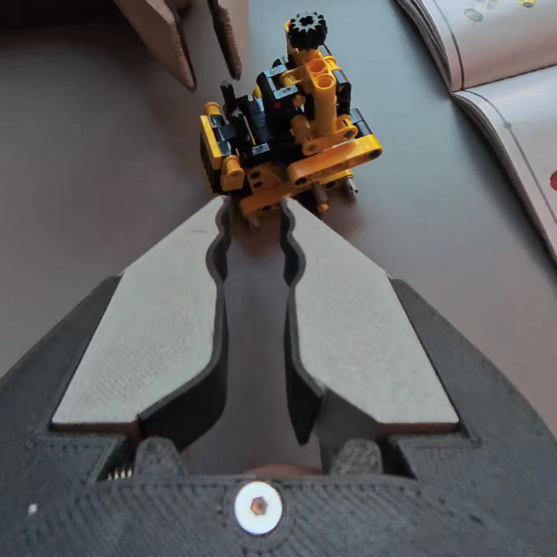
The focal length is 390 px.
[request] The model @ x=285, y=135 — depth, in cm?
[reply] 15.3 centimetres
[request] Estimate the distance from the camera to the spot at x=11, y=121. Use cm.
[reply] 23.0 centimetres
[request] closer to camera: the spot at x=135, y=352 or the spot at x=268, y=85?
[reply] The spot at x=135, y=352
[request] Would the spot at x=457, y=220 be more than 8 centimetres from the camera in this shot?
[reply] Yep
